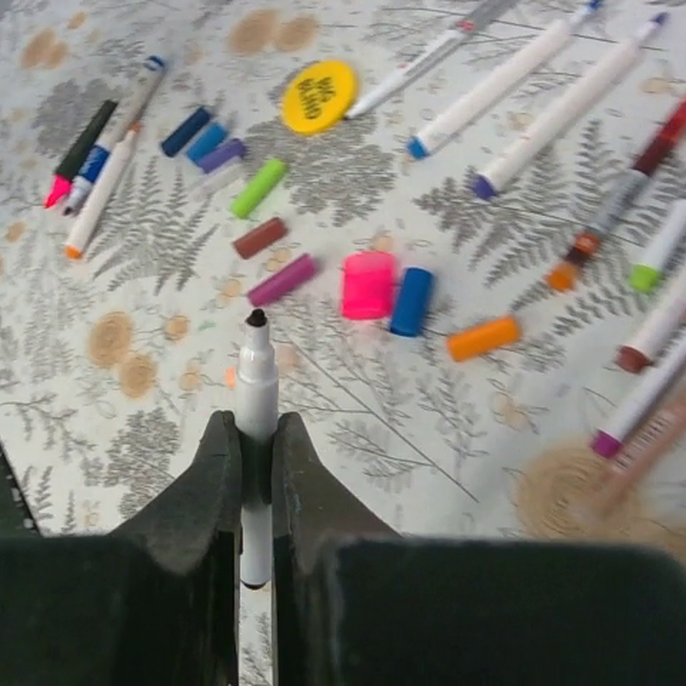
gripper opening for the yellow disc: 4.9 centimeters
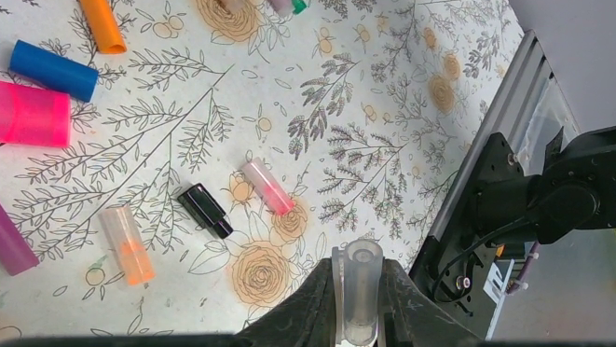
gripper opening for the blue cap located at (68, 77): 1.6 centimeters
